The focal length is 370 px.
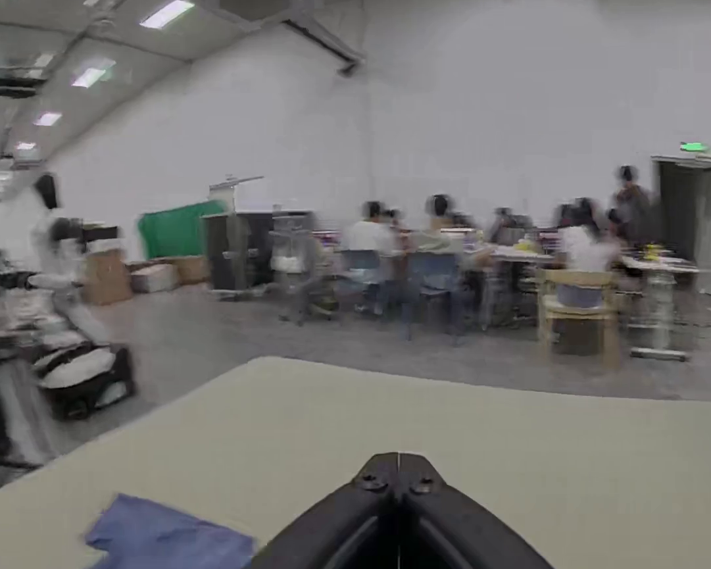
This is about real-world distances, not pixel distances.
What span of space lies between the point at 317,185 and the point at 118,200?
7.273m

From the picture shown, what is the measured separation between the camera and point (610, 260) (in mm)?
2282

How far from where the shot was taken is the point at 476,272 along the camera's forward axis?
3.306m

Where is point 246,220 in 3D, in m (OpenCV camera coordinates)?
(-1.602, -0.948, 5.339)

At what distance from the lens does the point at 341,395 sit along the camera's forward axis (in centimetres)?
120.5

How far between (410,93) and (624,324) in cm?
481.3

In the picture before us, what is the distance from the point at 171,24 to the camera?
5.864m

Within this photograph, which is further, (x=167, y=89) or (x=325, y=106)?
(x=167, y=89)

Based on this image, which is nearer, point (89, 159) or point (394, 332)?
point (394, 332)

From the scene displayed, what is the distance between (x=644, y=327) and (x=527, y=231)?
66.02 inches

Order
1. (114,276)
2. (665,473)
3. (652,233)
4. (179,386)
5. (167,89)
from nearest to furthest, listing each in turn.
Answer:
(665,473)
(179,386)
(652,233)
(114,276)
(167,89)

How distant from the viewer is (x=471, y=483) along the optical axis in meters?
0.706

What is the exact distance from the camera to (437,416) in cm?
101.7

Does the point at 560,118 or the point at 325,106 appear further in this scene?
the point at 325,106

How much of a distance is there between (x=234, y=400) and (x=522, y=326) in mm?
3108

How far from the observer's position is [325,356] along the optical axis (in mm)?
3029

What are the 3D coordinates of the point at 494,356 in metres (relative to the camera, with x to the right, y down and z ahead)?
(1.090, 0.570, 2.773)

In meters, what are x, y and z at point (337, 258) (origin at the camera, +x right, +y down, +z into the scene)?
(-0.198, -0.282, 4.106)

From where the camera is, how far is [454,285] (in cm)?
309.1

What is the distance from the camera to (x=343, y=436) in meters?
0.944

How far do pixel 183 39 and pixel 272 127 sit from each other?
312.1 centimetres

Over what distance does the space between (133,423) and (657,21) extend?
24.864ft

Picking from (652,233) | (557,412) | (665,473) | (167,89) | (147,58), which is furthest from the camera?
(167,89)
